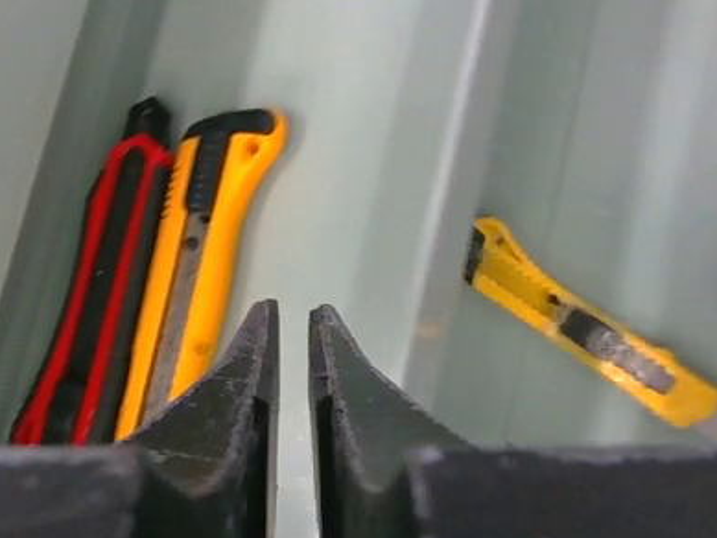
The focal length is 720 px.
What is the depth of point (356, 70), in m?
0.254
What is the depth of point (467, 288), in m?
0.346
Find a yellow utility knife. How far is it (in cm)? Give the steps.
Position in the image: (229, 150)
Opposite edges: (151, 260), (228, 285)
Apparent size = sqrt((228 - 151)^2 + (285 - 260)^2) = 81 px
Actual size ≈ 2.9 cm
Depth = focal length * actual size / apparent size = 720 * 2.9 / 81 = 25.8 cm
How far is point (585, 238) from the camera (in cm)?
33.1
